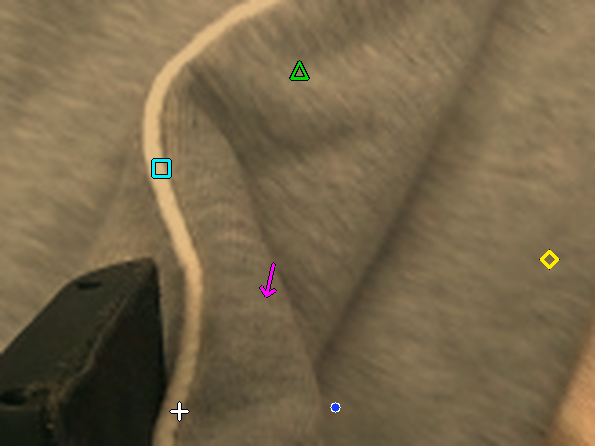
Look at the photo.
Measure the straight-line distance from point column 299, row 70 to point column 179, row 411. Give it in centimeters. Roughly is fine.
5
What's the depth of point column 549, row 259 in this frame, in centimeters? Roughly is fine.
11
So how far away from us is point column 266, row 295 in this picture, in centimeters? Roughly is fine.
10
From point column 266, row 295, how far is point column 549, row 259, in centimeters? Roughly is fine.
4
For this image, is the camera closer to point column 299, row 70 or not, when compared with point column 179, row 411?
No.
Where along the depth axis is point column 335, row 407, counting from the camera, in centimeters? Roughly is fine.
10
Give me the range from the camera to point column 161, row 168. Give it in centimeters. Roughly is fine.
10
